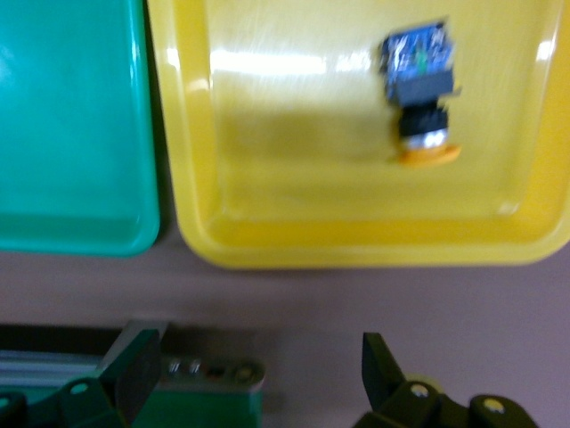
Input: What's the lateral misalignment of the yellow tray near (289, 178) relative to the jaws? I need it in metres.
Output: 0.013 metres to the right
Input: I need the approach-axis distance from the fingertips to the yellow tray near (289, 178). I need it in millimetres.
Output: around 90 millimetres
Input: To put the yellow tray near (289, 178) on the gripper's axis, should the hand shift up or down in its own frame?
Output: up
